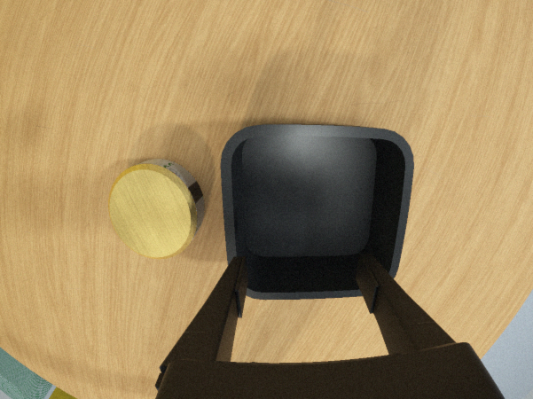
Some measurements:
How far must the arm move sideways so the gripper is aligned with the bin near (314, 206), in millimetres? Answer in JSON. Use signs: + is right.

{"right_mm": 18}

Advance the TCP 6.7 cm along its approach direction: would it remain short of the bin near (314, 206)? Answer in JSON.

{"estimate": true}

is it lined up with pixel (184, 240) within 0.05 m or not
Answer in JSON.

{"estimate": false}

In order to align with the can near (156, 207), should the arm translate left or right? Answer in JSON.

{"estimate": "left"}

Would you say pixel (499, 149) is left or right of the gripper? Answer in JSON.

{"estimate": "right"}

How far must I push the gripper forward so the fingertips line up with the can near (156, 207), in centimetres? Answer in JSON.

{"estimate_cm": 7.6}

